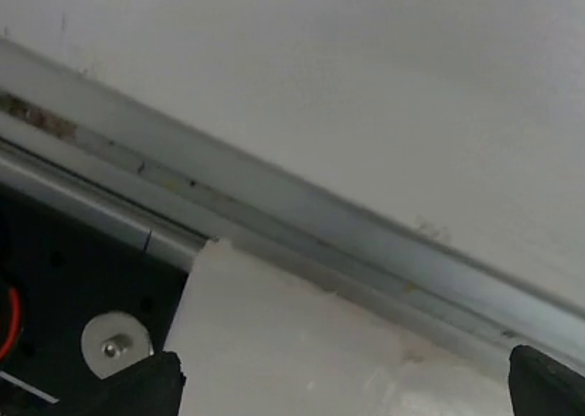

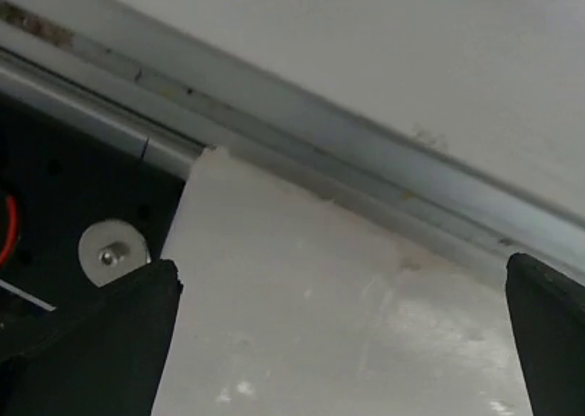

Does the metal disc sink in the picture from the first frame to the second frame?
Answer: no
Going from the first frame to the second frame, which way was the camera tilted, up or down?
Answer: down
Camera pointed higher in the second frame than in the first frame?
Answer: no
